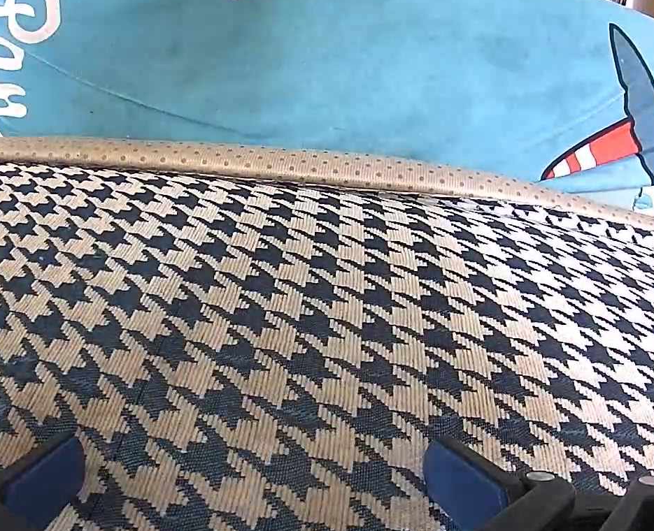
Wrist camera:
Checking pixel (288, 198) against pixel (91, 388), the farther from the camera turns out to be pixel (288, 198).
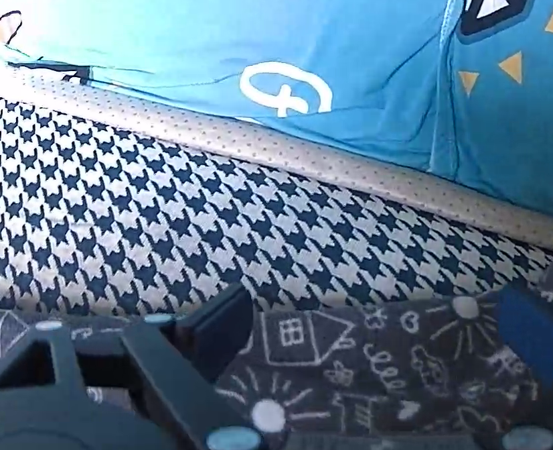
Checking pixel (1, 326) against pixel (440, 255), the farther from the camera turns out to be pixel (440, 255).
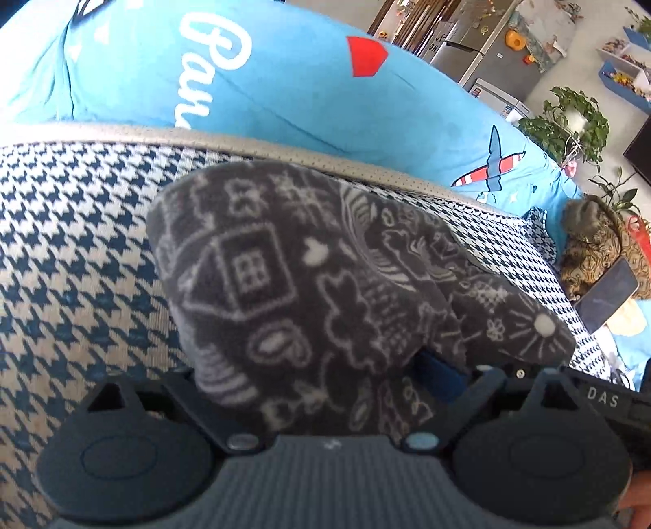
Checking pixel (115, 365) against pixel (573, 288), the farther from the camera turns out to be pixel (573, 288).
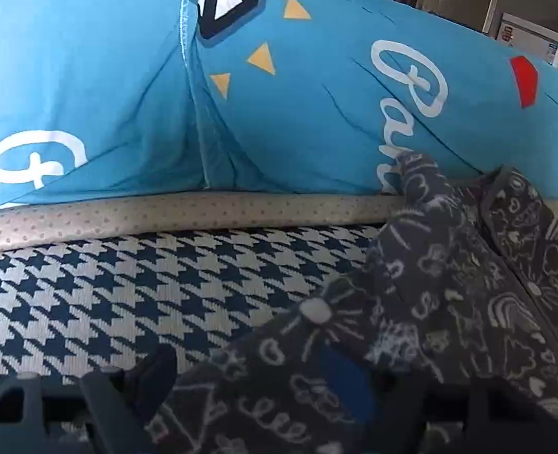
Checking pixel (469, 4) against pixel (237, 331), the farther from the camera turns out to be pixel (469, 4).
